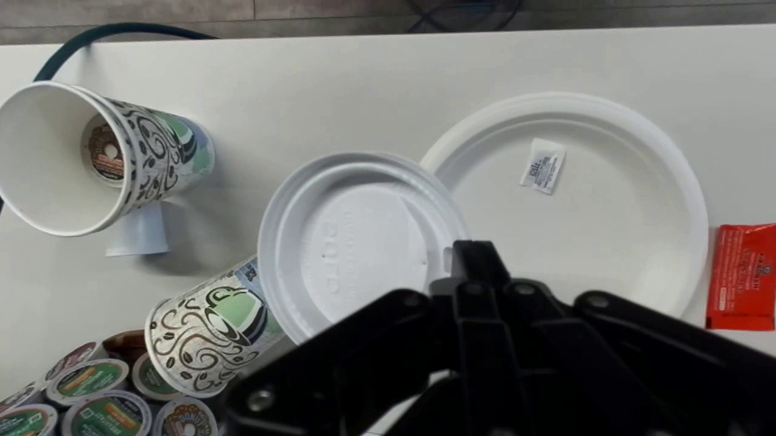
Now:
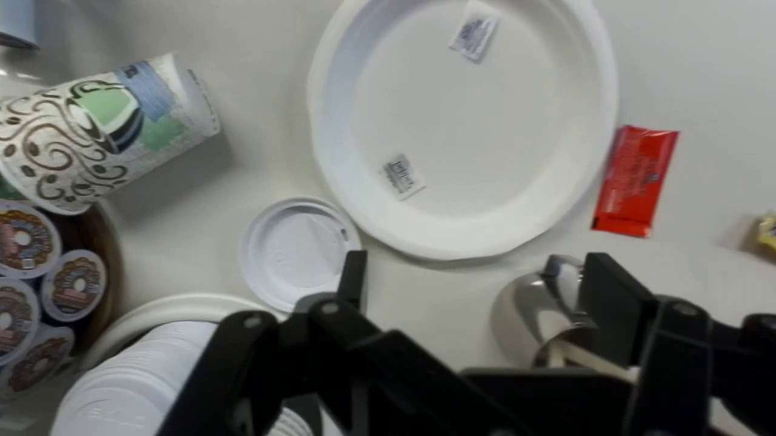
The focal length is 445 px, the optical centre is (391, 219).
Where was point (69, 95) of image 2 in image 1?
[206, 305]
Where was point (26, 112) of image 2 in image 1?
[177, 327]
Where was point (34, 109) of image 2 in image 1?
[182, 322]
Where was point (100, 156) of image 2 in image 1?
[238, 350]
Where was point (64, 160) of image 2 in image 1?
[211, 360]
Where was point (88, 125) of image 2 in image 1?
[226, 329]
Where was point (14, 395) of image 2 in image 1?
out of view
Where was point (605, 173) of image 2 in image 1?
[709, 274]
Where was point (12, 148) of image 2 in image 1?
[172, 360]
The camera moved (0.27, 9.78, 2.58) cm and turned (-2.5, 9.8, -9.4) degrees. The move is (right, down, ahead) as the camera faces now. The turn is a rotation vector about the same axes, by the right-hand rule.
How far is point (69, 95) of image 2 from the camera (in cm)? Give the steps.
Match in image 1: (206, 305)
Lens distortion: small
Corrected for the turn = (206, 305) rotated by (2.5, -9.8, 9.4) degrees = (99, 252)
Disparity in y = 252 - 95 = 157 px
Pixels from centre = 252 - 219 = 33 px
Depth = (focal length * move down - pixels from centre * move ahead) / disparity = (445 * 9.78 - 33 * 2.58) / 157 = (4352.1 - 85.14) / 157 = 4266.96 / 157 = 27.2 cm
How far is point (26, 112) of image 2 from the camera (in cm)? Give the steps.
Match in image 1: (177, 327)
Lens distortion: small
Corrected for the turn = (177, 327) rotated by (2.5, -9.8, 9.4) degrees = (61, 271)
Disparity in y = 271 - 112 = 159 px
Pixels from centre = 271 - 219 = 52 px
Depth = (focal length * move down - pixels from centre * move ahead) / disparity = (445 * 9.78 - 52 * 2.58) / 159 = (4352.1 - 134.16) / 159 = 4217.94 / 159 = 26.5 cm
